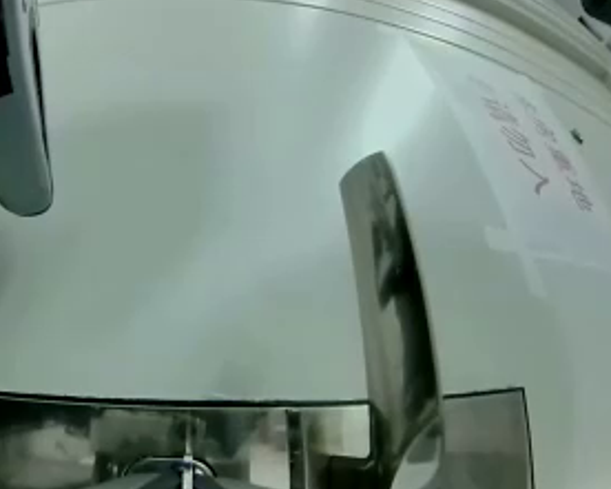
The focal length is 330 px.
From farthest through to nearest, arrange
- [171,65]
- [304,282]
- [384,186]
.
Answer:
[171,65]
[304,282]
[384,186]

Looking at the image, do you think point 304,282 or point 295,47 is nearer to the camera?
point 304,282

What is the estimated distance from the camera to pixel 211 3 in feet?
1.119

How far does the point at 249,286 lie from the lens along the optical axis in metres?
0.169

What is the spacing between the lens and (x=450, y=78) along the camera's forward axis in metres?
0.378

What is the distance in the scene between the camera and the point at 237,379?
0.143 m

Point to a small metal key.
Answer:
(187, 474)

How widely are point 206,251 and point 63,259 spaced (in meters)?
0.078

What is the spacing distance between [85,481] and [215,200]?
16.2 cm

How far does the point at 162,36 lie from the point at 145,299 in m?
0.267

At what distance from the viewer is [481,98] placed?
14.84 inches

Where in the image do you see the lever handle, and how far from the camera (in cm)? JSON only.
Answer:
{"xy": [384, 319], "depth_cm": 11.1}

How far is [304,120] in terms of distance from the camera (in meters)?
0.254

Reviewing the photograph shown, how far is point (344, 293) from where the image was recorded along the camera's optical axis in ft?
0.609

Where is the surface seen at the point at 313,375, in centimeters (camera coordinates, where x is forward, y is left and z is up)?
(15.6, -0.6, -6.2)

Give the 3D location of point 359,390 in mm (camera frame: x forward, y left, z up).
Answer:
(160, -30, -71)

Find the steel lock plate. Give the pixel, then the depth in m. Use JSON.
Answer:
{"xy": [7, 450], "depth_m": 0.087}

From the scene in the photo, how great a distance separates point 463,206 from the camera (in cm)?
25.9

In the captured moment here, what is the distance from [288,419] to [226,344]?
46mm

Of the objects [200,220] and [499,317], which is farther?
[499,317]
